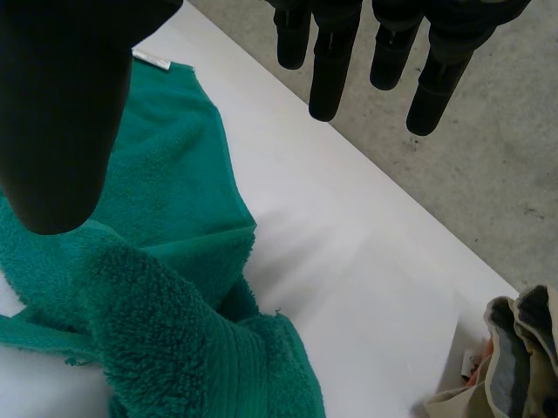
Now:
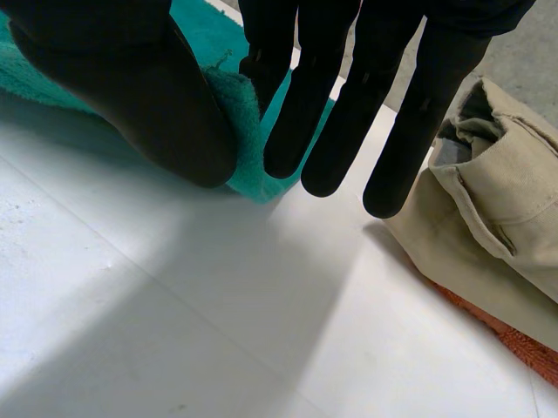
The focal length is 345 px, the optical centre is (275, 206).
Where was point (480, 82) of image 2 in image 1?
[544, 286]
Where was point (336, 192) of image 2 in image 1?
[389, 368]
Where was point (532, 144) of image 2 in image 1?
out of view
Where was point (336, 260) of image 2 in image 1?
out of view
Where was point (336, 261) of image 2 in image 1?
out of view
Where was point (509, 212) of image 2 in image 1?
out of view
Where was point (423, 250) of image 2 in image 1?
out of view
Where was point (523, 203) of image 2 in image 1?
out of view
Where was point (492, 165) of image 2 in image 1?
out of view
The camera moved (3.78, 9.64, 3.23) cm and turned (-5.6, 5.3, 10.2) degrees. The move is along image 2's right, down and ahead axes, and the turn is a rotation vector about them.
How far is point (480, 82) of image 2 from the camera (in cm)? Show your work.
In image 1: (544, 286)
Lens distortion: small
Corrected for the turn = (544, 286) rotated by (5.6, -5.3, -10.2) degrees = (500, 205)
Shift in y = 205 - 82 = 123 px
Pixels from centre = 205 - 206 = -1 px
Depth = (focal length × move down - pixels from centre × move ahead) / shift = (345 × 9.64 - (-1) × 3.23) / 123 = (3325.8 - (-3.23)) / 123 = 3329.03 / 123 = 27.1 cm
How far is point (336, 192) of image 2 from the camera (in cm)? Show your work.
In image 1: (389, 368)
Lens distortion: small
Corrected for the turn = (389, 368) rotated by (5.6, -5.3, -10.2) degrees = (373, 307)
Shift in y = 307 - 192 = 115 px
Pixels from centre = 307 - 206 = 101 px
Depth = (focal length × move down - pixels from centre × move ahead) / shift = (345 × 9.64 - 101 × 3.23) / 115 = (3325.8 - 326.23) / 115 = 2999.57 / 115 = 26.1 cm
